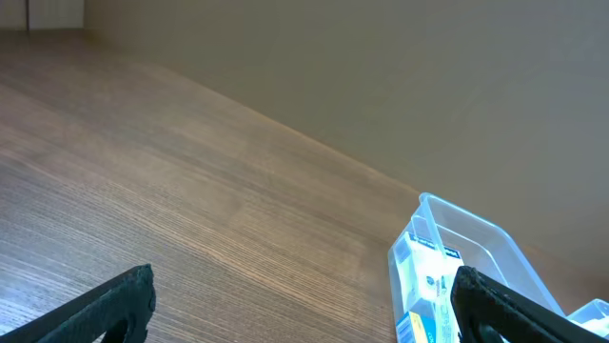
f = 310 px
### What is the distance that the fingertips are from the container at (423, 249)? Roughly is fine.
The container at (423, 249) is 28 centimeters away.

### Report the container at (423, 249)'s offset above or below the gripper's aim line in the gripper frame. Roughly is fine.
Move the gripper 15 centimeters down.

